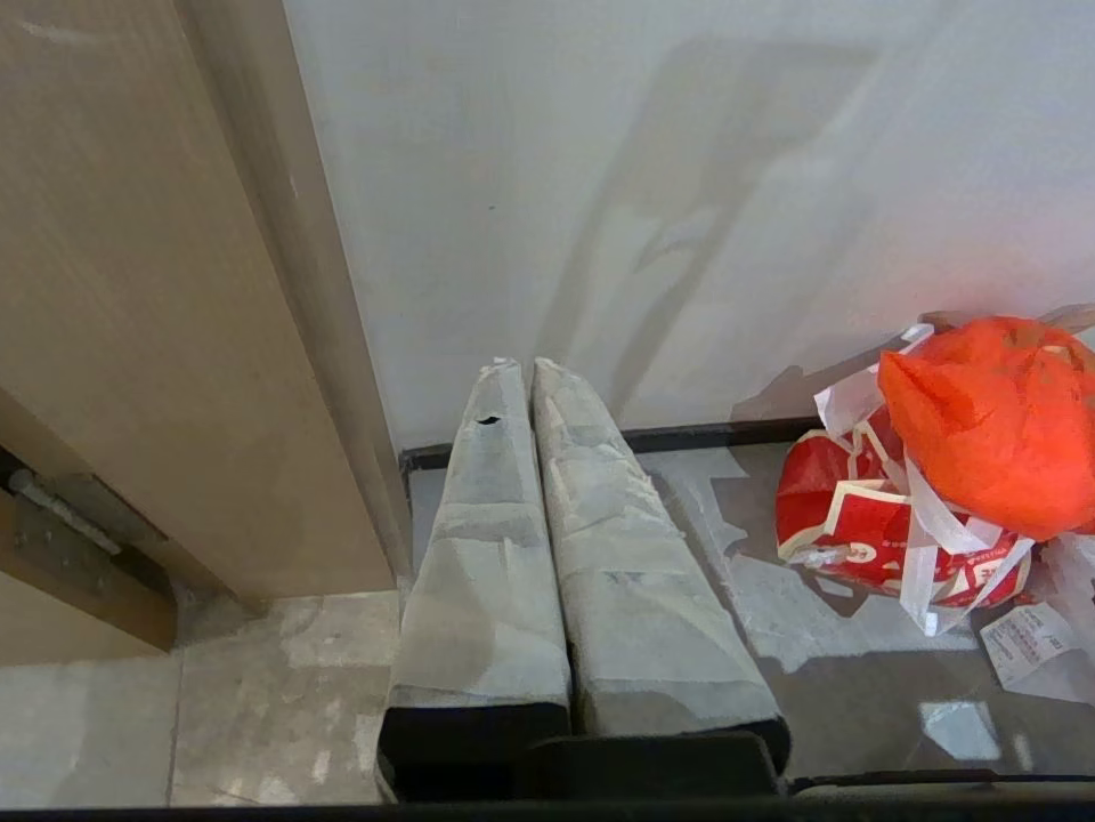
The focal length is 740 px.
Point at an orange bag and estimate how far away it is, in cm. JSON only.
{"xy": [1005, 397], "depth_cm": 59.8}
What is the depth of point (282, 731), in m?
0.78
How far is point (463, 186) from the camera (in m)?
0.52
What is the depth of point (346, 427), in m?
0.49
